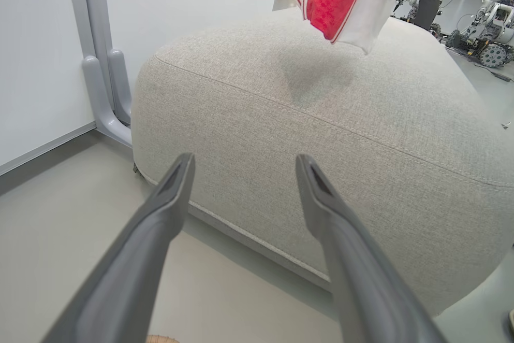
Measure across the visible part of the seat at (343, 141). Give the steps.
Actual size ≈ 48.7 cm
Opposite edges: (167, 45), (513, 235)
Size in the image = √((513 - 167)² + (235 - 45)²) = 395 px
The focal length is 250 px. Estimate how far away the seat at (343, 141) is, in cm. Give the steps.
Depth = focal length × actual size / size in the image = 250 × 48.7 / 395 = 30.8 cm
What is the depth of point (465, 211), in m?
0.25
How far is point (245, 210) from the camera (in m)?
0.36
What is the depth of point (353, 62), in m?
0.36
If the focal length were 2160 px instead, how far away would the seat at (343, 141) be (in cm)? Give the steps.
Depth = focal length × actual size / size in the image = 2160 × 48.7 / 395 = 266.3 cm
